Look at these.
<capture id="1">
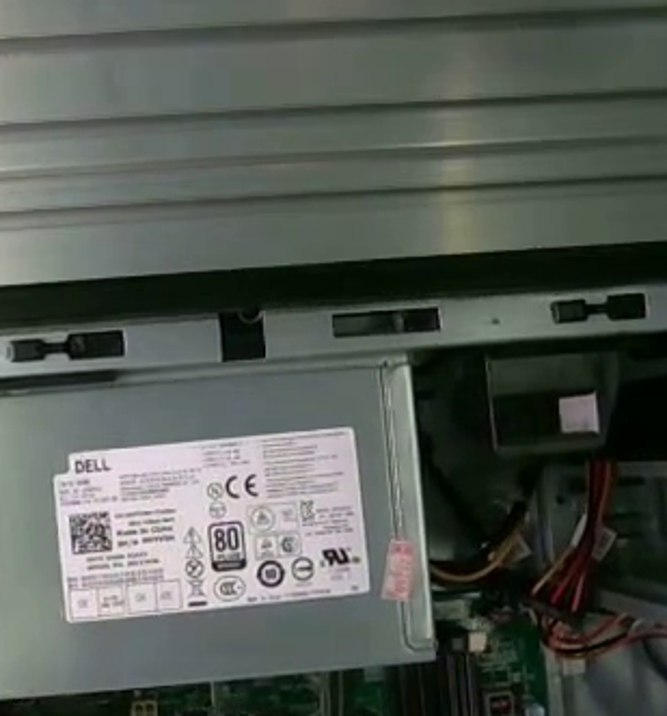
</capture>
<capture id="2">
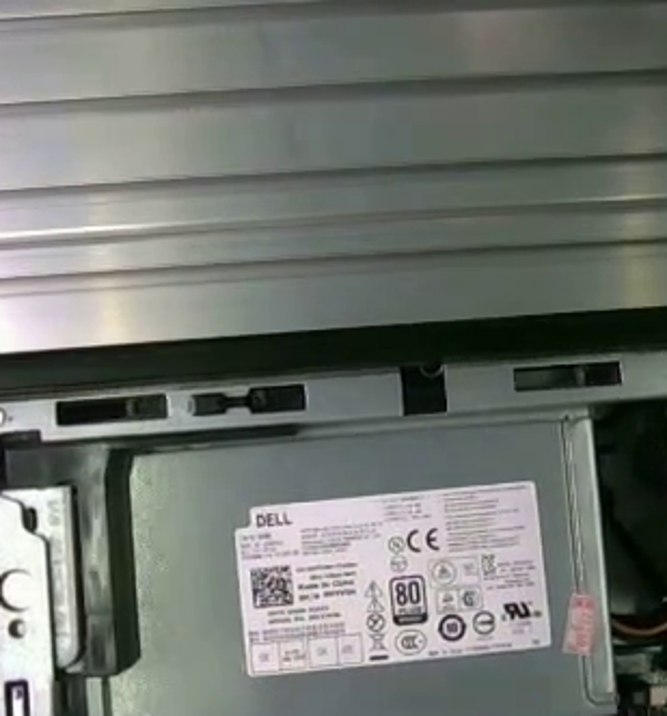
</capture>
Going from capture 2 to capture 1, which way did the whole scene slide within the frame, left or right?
left

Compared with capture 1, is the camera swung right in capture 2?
no

